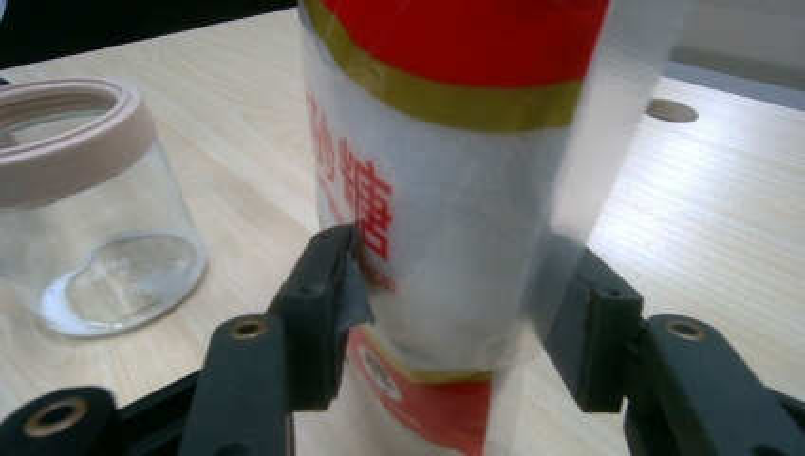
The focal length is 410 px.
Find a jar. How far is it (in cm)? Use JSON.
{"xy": [97, 217], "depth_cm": 15.8}
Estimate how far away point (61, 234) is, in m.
0.155
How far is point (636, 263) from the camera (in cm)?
22.3
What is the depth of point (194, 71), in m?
0.452
